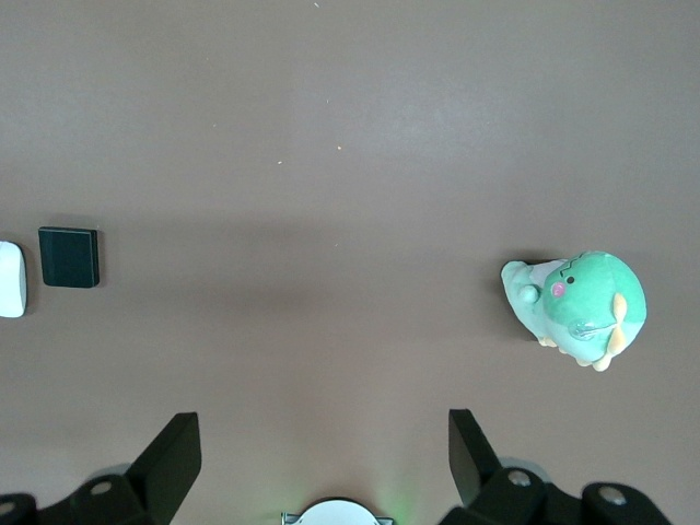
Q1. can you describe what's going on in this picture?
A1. a plain greyish surface is seen from a gripper camera, with black gripper parts poking in at the bottom corners. a green plush with a pink cheek lies on the right, and a dark square object sits on the left beside a white rounded thing that's cut off by the edge. part of a white rounded shape also shows at the bottom middle.

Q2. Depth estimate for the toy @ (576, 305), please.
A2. 455 millimeters

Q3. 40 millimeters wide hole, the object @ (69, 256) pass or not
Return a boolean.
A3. False

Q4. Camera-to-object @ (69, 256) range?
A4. 586 millimeters

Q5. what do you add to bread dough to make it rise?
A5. yeast

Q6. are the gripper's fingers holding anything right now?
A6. no, there's nothing between the gripper's fingers.

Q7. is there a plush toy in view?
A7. yes, there's a soft stuffed toy on the right side.

